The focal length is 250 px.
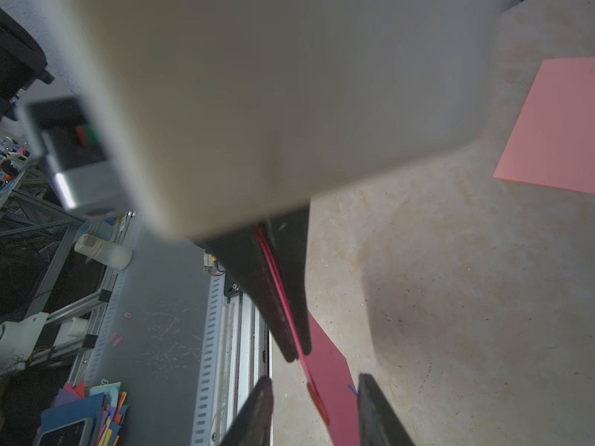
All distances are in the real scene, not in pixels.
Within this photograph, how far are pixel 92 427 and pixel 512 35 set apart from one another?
38.64 inches

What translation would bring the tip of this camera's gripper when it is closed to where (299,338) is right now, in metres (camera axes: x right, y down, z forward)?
(-0.007, -0.012, 0.007)

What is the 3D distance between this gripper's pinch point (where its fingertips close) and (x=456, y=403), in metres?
0.252

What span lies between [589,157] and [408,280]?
0.252 m

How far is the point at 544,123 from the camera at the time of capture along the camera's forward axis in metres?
0.323

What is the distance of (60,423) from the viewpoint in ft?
1.686

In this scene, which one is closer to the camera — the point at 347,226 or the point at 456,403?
the point at 456,403

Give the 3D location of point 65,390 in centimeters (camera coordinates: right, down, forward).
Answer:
(-51.4, 34.7, 58.0)

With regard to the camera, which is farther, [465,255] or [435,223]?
[435,223]

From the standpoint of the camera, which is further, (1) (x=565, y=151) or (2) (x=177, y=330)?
(2) (x=177, y=330)

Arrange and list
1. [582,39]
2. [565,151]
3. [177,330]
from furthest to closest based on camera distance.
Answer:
[177,330], [582,39], [565,151]

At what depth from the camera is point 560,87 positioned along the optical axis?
0.332 m

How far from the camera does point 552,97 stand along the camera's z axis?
1.092ft

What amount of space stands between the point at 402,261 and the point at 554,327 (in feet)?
0.544

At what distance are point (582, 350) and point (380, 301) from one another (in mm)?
198

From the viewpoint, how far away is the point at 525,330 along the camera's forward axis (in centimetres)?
24.0

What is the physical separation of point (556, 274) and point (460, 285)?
0.093 meters

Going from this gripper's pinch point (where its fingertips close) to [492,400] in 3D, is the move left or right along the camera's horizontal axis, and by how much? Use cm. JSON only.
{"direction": "right", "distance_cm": 18.9}

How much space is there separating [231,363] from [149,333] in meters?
0.253

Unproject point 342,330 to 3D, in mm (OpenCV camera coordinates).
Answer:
(64, 142, 341)

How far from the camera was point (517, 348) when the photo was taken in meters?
0.237

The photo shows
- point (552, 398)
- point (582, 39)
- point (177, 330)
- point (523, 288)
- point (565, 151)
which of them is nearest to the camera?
point (552, 398)

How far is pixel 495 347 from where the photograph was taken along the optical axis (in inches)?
9.71

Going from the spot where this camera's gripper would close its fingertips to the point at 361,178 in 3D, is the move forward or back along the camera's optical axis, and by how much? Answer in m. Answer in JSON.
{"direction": "back", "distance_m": 0.046}

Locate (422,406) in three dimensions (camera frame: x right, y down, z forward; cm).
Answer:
(13.9, 18.9, 25.7)

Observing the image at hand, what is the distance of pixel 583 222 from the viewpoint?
255mm

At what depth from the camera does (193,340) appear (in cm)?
47.7
